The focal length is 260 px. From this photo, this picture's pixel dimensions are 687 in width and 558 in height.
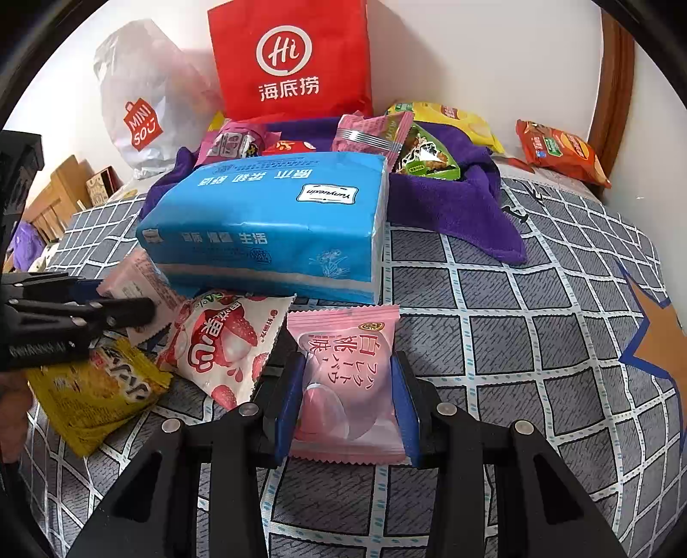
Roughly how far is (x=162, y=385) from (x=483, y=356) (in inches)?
6.70

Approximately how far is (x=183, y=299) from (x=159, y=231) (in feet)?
0.17

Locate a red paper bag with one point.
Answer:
[292, 60]

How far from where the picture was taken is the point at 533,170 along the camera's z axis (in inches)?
11.65

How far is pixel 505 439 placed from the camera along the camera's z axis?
62 mm

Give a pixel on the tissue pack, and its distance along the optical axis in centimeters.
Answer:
(266, 228), 11.3 centimeters

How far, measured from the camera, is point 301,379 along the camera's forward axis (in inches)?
4.02

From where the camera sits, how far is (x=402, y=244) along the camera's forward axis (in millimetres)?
180

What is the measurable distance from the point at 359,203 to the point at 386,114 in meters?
0.30

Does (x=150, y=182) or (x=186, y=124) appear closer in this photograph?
(x=186, y=124)

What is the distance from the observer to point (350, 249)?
0.11m

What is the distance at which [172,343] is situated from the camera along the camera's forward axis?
0.397ft

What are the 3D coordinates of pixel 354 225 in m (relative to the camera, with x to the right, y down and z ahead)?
(0.002, -0.027, 0.107)

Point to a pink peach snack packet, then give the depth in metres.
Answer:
[348,378], 0.105 metres

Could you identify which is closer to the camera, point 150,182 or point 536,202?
point 536,202

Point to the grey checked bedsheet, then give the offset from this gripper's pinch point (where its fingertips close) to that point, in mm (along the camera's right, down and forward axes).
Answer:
(515, 344), offset (91, -8, -6)

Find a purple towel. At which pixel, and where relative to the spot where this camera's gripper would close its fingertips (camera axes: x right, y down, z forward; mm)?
[451,206], offset (73, -98, 44)

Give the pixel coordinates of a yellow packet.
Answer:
[95, 386]

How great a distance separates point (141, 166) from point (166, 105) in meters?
0.15

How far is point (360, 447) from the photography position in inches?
3.64

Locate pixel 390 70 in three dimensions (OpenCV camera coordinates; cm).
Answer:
(7.1, -37.3, 32.7)

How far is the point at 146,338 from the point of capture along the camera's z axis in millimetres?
136

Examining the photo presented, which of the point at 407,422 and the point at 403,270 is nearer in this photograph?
the point at 407,422
